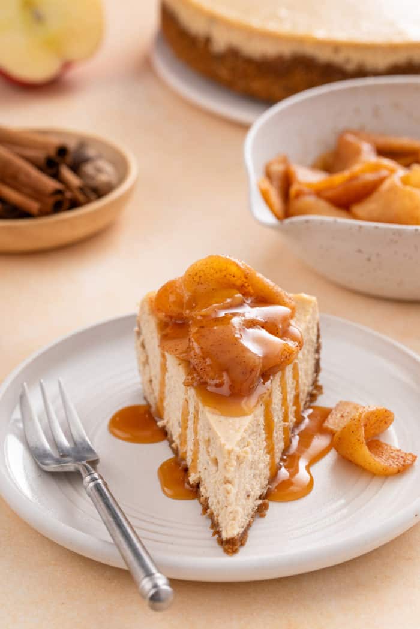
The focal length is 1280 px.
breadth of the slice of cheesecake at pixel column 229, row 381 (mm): 71
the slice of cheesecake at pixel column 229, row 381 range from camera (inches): 20
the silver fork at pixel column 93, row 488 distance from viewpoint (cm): 50
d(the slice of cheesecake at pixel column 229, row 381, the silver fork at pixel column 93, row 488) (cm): 7
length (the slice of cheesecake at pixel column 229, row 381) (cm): 12
